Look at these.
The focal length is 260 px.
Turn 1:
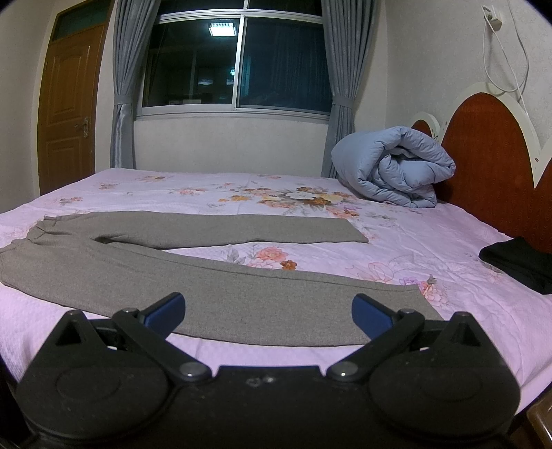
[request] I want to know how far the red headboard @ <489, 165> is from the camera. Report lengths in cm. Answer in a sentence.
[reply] The red headboard @ <489, 165> sits about 71.8 centimeters away.
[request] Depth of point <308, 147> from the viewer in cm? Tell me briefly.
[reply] 186.8 centimeters, roughly.
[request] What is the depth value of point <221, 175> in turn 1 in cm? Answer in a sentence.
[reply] The depth is 135.5 centimeters.
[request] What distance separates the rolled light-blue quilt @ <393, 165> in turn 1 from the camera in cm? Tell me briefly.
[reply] 93.9 centimeters or so.
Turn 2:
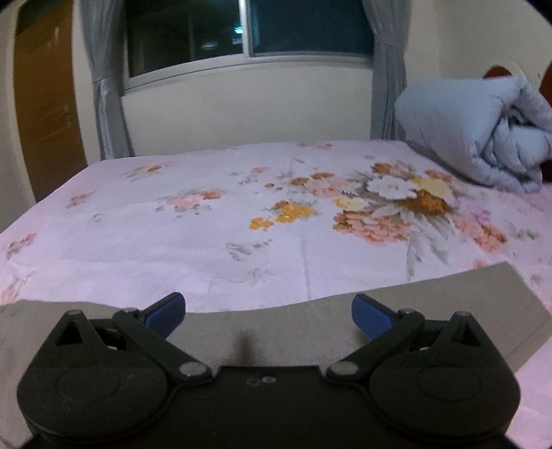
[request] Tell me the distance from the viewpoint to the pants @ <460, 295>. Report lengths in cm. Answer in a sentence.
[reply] The depth is 23.1 centimeters.
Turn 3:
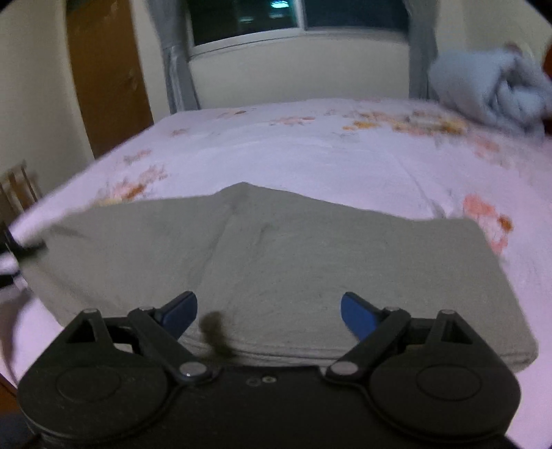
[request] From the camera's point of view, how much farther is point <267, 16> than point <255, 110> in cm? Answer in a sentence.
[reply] I'd say 24.9 centimeters.
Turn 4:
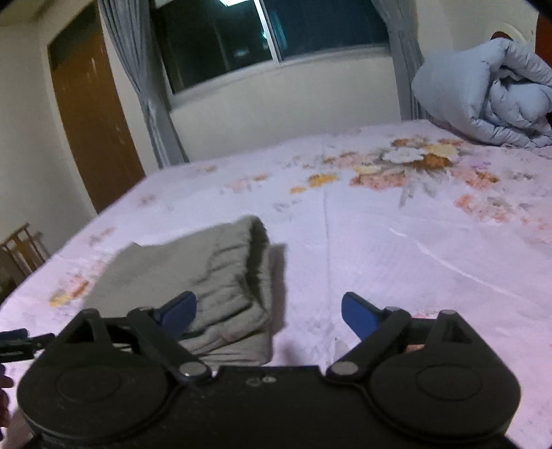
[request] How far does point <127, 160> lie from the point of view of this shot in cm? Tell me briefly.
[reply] 178.4 centimeters, roughly.
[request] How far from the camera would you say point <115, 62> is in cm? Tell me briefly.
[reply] Maybe 135.5 centimeters.
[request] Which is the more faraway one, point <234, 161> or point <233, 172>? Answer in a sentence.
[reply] Point <234, 161> sits farther back.
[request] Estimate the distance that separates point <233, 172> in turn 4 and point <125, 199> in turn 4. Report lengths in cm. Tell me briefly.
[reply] ~55.1 centimeters
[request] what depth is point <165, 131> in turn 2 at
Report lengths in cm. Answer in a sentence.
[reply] That's 136.0 centimeters.
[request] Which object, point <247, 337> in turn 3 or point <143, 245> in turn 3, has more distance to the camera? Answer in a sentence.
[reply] I think point <143, 245> in turn 3.
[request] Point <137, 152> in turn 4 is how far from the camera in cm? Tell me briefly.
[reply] Estimated at 174.6 centimeters.
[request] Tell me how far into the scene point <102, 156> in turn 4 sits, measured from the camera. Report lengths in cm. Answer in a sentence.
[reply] I'd say 178.9 centimeters.
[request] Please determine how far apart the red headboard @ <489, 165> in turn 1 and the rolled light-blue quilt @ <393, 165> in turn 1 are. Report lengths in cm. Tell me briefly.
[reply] Somewhere around 42.3 centimeters.
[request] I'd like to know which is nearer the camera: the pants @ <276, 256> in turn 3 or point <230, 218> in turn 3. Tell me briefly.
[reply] Going with the pants @ <276, 256> in turn 3.
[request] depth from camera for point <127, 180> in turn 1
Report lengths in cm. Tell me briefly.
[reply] 117.2 centimeters or so.
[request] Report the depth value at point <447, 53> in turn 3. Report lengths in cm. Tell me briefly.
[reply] Somewhere near 75.2 centimeters.
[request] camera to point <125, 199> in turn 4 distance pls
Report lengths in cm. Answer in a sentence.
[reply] It's roughly 101.2 centimeters from the lens.
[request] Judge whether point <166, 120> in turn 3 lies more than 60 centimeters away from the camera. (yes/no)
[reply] Yes.
